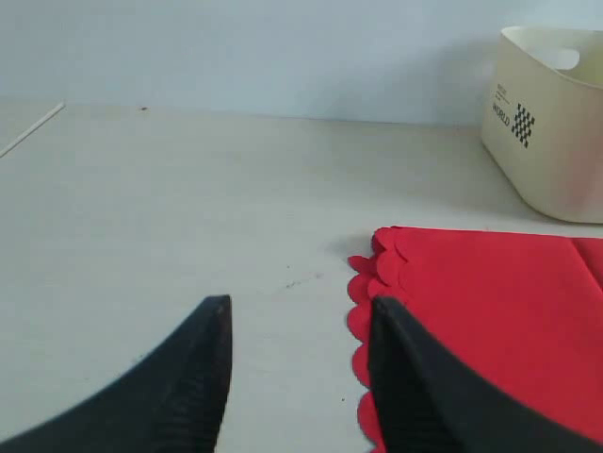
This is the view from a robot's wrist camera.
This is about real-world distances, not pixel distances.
What's the distance between the point at (419, 128) and the point at (131, 139)?
Straight line: 30.3 cm.
Judging from the image, how far is the point at (403, 30) from the point at (386, 199)?
Around 19.1 cm, point to point.
For this image, is the camera closer to the point at (467, 226) or not, when compared with the point at (419, 128)? Reply YES or NO.
YES
Find the distance between the point at (403, 30) and the camera.
The depth is 46.5 cm.
What's farther from the viewpoint: the point at (131, 139) or the point at (168, 286)?
Farther: the point at (131, 139)
distance from camera to the point at (92, 384)?
23.1 cm from the camera.
